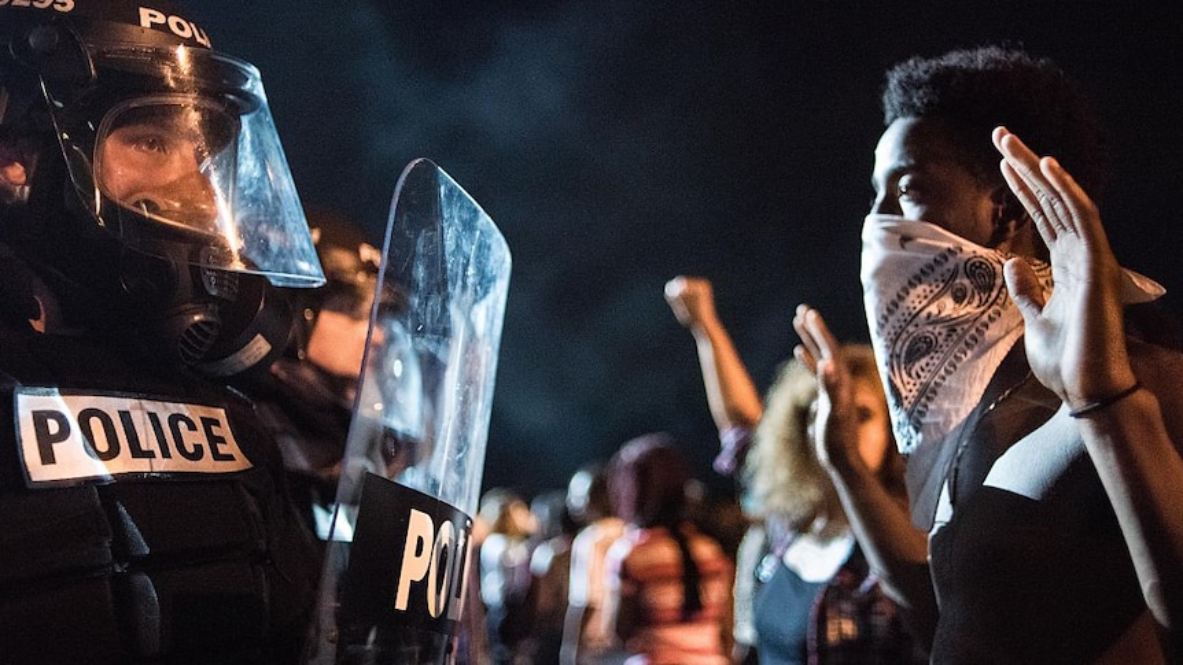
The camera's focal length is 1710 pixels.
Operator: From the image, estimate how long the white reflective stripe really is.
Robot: about 0.17 m
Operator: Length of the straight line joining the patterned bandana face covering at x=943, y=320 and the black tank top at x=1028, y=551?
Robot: about 0.23 m
